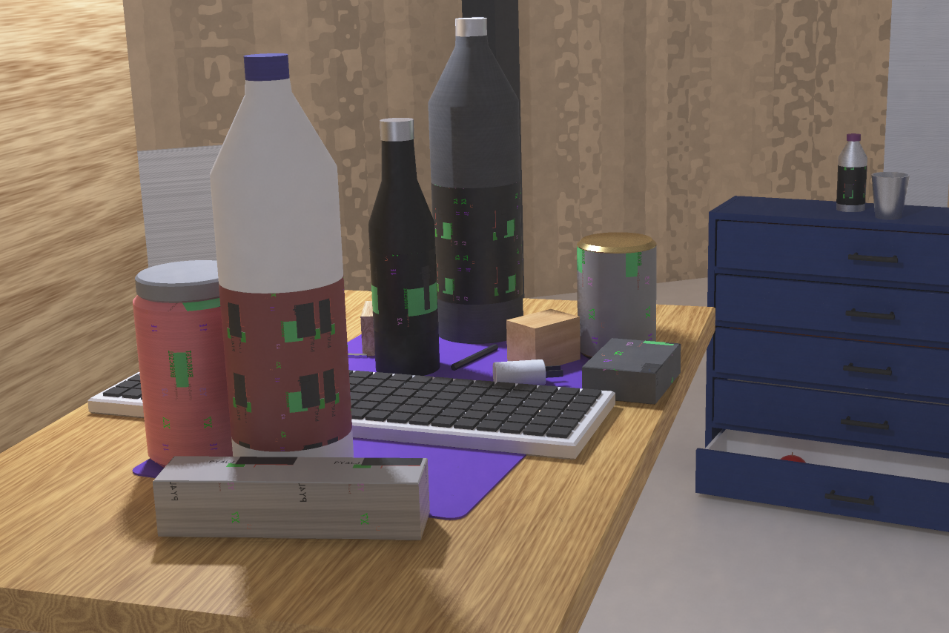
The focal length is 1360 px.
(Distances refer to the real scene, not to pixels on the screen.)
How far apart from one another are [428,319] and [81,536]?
1.339 ft

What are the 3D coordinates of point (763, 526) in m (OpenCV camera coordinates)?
(0.621, 0.452, 2.915)

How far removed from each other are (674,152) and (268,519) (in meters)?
4.138

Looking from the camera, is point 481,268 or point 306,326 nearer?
point 306,326

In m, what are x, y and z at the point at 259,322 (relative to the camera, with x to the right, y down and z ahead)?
(-0.147, 0.004, 0.928)

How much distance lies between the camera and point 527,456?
1.042m

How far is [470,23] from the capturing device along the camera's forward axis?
4.199 feet

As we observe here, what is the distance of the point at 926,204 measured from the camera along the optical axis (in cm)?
391.1

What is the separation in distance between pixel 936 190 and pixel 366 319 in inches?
117.55

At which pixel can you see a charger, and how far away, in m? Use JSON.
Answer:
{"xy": [525, 372], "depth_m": 1.191}

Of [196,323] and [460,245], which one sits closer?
[196,323]

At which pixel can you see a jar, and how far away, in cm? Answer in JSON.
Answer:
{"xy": [182, 361], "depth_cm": 99.9}

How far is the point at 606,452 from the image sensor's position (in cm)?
104.6

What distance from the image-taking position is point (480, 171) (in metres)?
1.288

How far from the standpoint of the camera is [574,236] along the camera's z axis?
4.841 m

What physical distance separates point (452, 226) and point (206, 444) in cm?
38.8

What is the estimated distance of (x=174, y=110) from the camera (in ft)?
14.084

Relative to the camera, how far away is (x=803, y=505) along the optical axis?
295.1cm
